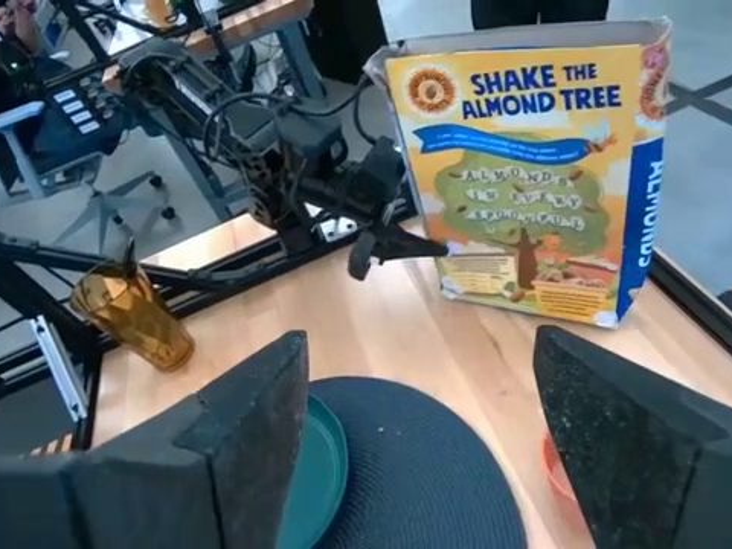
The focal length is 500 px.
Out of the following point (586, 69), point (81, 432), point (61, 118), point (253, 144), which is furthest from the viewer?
point (61, 118)

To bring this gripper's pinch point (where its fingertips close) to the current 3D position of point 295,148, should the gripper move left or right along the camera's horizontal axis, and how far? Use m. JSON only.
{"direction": "left", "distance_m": 0.083}

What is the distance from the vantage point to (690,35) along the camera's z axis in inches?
94.31

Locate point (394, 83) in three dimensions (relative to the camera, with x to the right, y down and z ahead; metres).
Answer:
(0.024, -0.163, 0.421)

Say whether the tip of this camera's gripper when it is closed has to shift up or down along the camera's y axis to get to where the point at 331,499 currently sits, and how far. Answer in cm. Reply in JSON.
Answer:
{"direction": "down", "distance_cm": 20.2}

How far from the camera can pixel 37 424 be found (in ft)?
2.292

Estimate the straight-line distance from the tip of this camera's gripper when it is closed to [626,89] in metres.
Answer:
0.326

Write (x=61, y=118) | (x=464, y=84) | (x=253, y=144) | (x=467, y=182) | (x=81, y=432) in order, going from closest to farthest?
1. (x=464, y=84)
2. (x=467, y=182)
3. (x=253, y=144)
4. (x=81, y=432)
5. (x=61, y=118)

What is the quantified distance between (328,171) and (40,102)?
184.6 cm

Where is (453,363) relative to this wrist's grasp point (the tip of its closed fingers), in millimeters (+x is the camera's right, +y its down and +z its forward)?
(90, 83, 459)

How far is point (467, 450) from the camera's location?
493 mm

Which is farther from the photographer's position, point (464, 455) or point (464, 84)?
point (464, 455)

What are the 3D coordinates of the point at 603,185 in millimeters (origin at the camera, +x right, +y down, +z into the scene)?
(199, -75, 413)

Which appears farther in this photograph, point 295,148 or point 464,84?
point 295,148

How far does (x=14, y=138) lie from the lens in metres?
2.003

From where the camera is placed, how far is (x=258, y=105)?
0.545 meters

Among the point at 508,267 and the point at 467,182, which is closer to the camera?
the point at 467,182

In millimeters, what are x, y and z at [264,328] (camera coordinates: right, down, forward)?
(-142, 76, 696)

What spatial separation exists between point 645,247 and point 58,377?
744mm

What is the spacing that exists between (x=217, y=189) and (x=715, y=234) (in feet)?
6.307

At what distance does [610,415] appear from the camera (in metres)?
0.077

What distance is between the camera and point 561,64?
0.351 m

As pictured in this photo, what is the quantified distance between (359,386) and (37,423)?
18.99 inches

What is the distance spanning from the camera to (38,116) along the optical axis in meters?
1.950

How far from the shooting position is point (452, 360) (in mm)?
570

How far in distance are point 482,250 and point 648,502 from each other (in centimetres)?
48.3

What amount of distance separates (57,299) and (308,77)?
5.081ft
